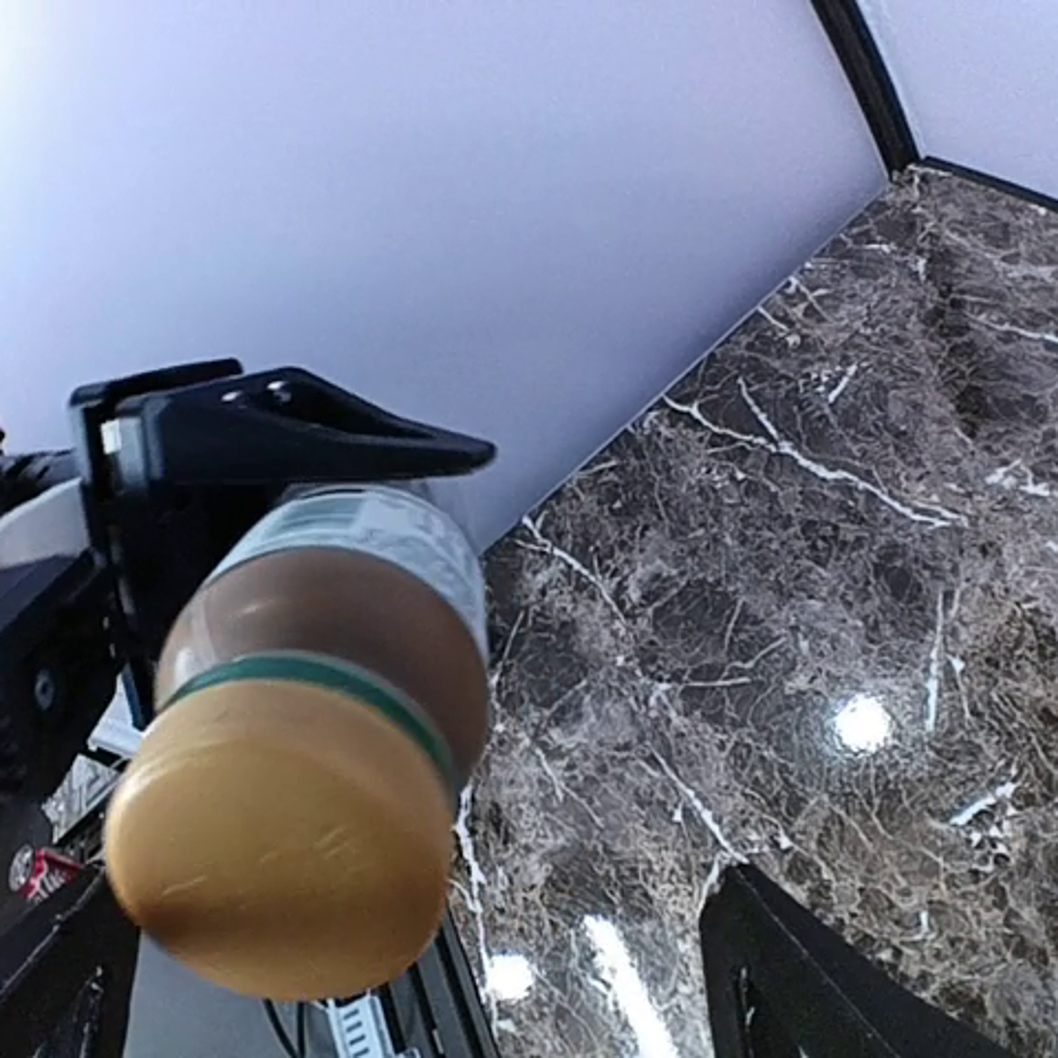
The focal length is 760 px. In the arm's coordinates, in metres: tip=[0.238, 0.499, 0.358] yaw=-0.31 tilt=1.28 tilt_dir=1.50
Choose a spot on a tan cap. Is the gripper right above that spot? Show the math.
Tan cap: at (281, 816)
Where the gripper would land: (422, 914)
Offset right in the image ≈ 0.009 m (as if seen from straight overhead; perspective puts the point's pixel left of the landing spot)
Offset up in the image ≈ 0.003 m
Image right, in the arm's axes = (cos(yaw), sin(yaw)) = (cos(-0.31), sin(-0.31)) = (0.952, -0.305)
Image up, in the arm's axes = (-sin(yaw), cos(yaw)) = (0.305, 0.952)
Move = offset right × image right + offset up × image up = 0.009 × (0.952, -0.305) + 0.003 × (0.305, 0.952) = (0.009, 0.000) m
New position = tip + move = (0.238, 0.499) + (0.009, 0.000) = (0.247, 0.499) m
Distance to move = √(0.009² + 0.000²) = 0.009 m
Lined up (within 0.02 m)? 0.009 < 0.02, so yes
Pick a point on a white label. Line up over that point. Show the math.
White label: at (364, 530)
Where the gripper would land: (422, 914)
Offset right in the image ≈ 0.003 m
Offset up in the image ≈ 0.058 m
Image right, in the arm's axes = (cos(yaw), sin(yaw)) = (cos(-0.31), sin(-0.31)) = (0.952, -0.305)
Image up, in the arm's axes = (-sin(yaw), cos(yaw)) = (0.305, 0.952)
Move = offset right × image right + offset up × image up = 0.003 × (0.952, -0.305) + 0.058 × (0.305, 0.952) = (0.021, 0.054) m
New position = tip + move = (0.238, 0.499) + (0.021, 0.054) = (0.259, 0.553) m
Distance to move = √(0.021² + 0.054²) = 0.058 m
Lined up before moving (within 0.02 m)? 0.058 ≥ 0.02, so no
